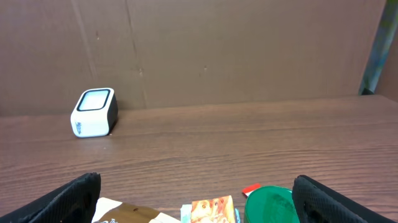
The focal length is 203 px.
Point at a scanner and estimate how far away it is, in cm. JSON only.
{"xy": [95, 111], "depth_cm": 48.5}
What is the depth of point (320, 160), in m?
0.366
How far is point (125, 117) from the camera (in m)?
0.589
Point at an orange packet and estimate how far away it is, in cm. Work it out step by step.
Location: (212, 211)
Edges: (191, 209), (233, 209)
Apparent size = 233 - 191 = 42 px
Physical size ≈ 4.9 cm
Distance from the camera = focal length · physical size / apparent size = 203 · 4.9 / 42 = 23.7 cm
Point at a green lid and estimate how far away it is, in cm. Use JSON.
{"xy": [270, 203], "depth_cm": 19.8}
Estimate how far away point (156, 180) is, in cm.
35.2
